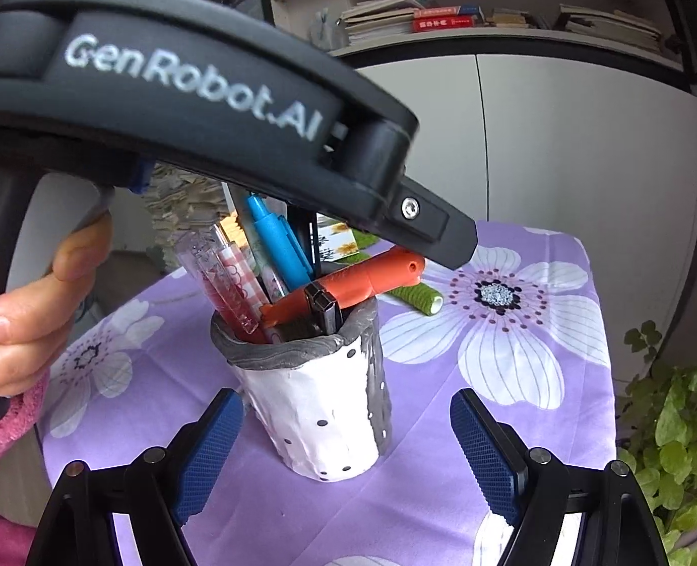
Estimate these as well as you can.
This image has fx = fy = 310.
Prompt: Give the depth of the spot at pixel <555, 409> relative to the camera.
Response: 155mm

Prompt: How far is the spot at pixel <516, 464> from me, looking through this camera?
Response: 64mm

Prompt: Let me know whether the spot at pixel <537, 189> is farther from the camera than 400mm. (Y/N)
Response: Y

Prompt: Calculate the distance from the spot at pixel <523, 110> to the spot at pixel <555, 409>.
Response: 579mm

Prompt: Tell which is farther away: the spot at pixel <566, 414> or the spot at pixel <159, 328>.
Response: the spot at pixel <159, 328>

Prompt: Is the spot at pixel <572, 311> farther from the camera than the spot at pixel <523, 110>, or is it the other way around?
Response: the spot at pixel <523, 110>

